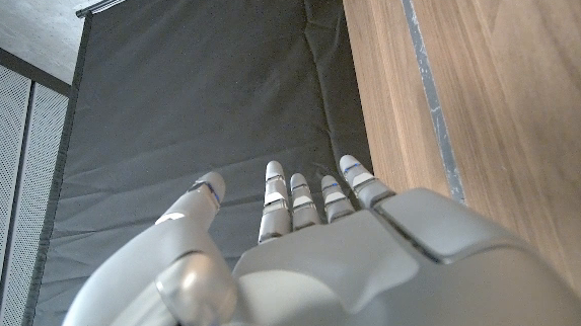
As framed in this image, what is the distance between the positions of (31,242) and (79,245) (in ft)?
2.456

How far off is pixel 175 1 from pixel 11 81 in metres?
0.965

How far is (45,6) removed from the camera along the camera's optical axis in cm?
84.5

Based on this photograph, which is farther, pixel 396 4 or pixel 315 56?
pixel 315 56

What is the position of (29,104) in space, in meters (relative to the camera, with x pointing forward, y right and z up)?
(1.018, -1.263, 0.260)

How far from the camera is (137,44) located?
709 millimetres

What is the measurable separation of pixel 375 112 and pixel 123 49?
799 millimetres

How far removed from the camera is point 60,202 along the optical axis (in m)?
0.570

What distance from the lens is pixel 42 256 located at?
1.729ft

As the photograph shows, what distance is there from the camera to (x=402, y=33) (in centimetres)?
28.6

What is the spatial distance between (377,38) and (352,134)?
6.96 inches

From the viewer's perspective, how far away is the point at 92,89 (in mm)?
682

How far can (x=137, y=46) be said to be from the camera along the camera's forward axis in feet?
2.315

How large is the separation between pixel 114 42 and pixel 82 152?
0.366 metres

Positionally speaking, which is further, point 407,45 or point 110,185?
point 110,185

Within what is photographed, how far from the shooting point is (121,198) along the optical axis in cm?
54.1

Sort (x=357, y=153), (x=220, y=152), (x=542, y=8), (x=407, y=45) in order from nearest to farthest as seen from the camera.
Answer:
(x=542, y=8), (x=407, y=45), (x=357, y=153), (x=220, y=152)

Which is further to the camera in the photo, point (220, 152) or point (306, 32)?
point (306, 32)

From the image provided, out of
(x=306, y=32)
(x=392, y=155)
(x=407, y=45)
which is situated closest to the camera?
(x=407, y=45)

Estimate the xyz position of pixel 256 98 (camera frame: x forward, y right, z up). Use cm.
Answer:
(56.5, -8.8, 14.7)

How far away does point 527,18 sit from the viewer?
0.445ft

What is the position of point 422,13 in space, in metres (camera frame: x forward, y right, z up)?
(0.238, 0.129, 0.135)

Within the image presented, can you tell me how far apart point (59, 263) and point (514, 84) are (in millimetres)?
845
